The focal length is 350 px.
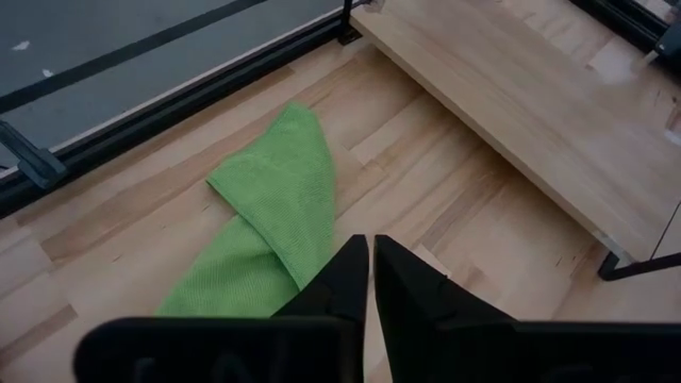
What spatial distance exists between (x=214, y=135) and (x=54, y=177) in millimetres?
137

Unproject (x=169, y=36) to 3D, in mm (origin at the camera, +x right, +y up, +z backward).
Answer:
(-750, 686, -1479)

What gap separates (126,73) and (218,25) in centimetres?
46.6

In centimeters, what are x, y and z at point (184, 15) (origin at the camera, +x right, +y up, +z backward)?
(-71.6, 81.3, -154.5)

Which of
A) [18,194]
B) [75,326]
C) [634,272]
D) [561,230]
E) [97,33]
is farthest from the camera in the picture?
[97,33]

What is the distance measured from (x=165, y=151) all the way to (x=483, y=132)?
0.324 metres

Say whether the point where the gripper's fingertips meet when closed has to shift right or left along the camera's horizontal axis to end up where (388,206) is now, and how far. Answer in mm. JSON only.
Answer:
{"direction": "right", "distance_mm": 37}

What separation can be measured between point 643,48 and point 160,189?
2.429 feet

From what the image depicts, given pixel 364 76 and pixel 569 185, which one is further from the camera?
pixel 364 76

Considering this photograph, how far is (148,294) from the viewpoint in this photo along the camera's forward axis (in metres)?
0.279

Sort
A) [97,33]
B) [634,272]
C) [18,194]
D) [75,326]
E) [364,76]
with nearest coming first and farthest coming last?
[75,326] < [18,194] < [634,272] < [364,76] < [97,33]

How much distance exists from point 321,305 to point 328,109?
35.4 cm

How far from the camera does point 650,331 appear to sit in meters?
0.035

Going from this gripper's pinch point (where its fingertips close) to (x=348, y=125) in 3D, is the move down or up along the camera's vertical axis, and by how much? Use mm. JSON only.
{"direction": "up", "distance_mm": 98}

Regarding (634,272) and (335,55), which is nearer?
(634,272)

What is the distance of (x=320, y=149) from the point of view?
1.110 feet

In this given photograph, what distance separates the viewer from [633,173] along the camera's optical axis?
1.222ft

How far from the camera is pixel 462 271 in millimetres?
336

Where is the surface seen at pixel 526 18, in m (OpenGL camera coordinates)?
(0.295, 0.284, -0.548)

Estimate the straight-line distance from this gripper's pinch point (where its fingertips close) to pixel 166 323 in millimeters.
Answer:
80

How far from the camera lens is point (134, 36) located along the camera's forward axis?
144.2 centimetres

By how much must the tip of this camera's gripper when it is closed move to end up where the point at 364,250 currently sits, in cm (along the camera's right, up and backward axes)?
(-0.4, 0.4, 1.7)

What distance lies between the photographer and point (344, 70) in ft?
1.404

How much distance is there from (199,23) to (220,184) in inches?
60.92

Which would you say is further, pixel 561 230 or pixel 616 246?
pixel 561 230

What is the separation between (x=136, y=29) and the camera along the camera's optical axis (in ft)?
4.796

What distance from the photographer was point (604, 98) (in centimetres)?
42.2
